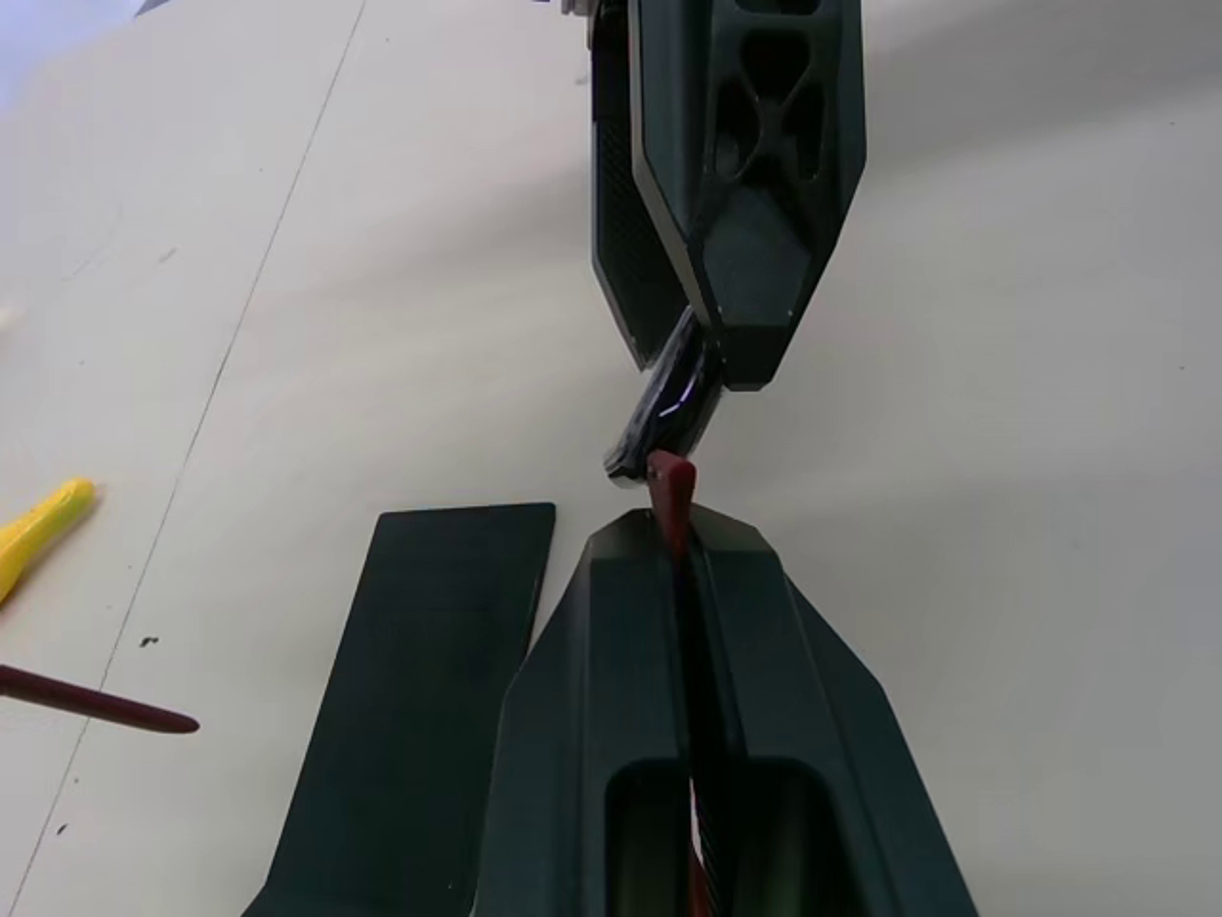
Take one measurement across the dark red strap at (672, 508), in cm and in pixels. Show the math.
Actual span ~ 1.1 cm
Edges: (672, 455), (672, 554)
Span in the image = 554 - 455 = 99 px
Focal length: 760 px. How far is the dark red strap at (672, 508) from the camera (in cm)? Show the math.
Depth = focal length * actual span / span in the image = 760 * 1.1 / 99 = 8.4 cm
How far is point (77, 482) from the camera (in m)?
0.340
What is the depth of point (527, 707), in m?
0.065
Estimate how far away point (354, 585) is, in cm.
24.4
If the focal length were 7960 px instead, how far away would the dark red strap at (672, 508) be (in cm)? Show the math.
Depth = focal length * actual span / span in the image = 7960 * 1.1 / 99 = 88.4 cm
